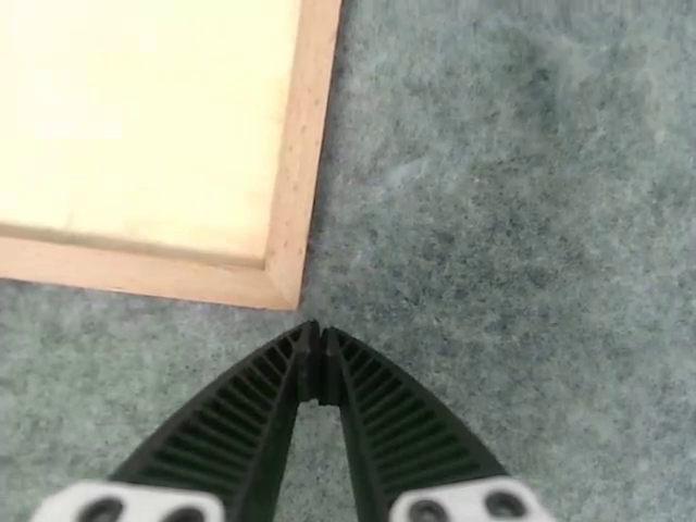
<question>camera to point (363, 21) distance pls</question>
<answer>Approximately 13.9 cm.</answer>
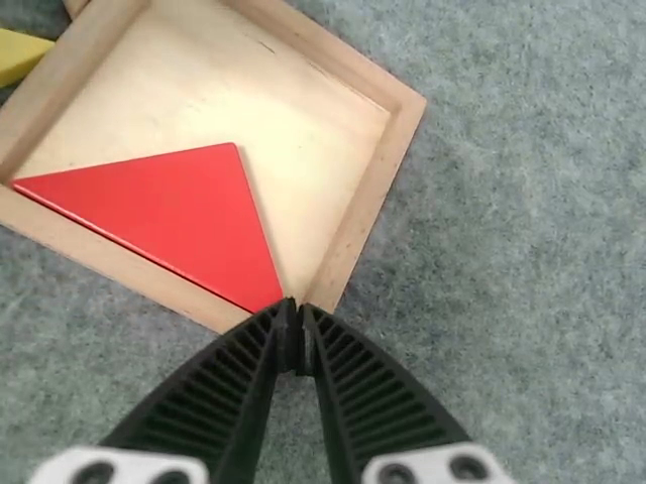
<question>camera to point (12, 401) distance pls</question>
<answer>Approximately 13.1 cm.</answer>
